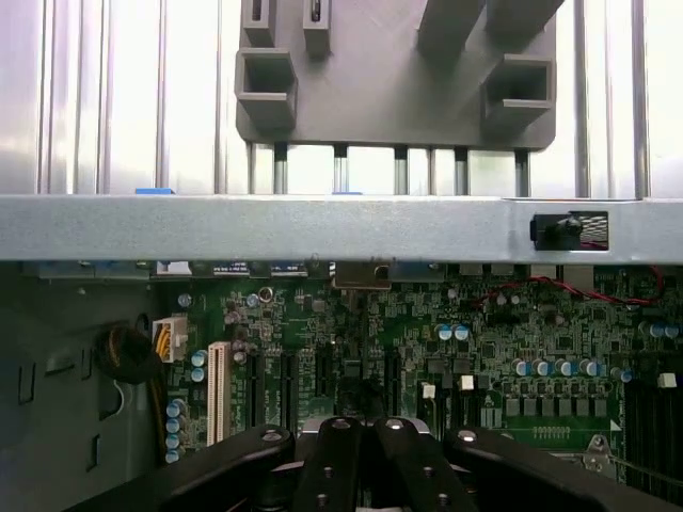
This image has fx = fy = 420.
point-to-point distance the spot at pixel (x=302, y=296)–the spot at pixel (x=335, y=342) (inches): 1.4
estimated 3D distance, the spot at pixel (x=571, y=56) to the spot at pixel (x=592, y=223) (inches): 9.3
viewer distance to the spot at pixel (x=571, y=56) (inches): 11.0
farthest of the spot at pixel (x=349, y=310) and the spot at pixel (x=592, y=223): spot at pixel (x=349, y=310)
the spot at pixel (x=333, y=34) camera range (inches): 10.9
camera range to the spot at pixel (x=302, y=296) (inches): 10.1
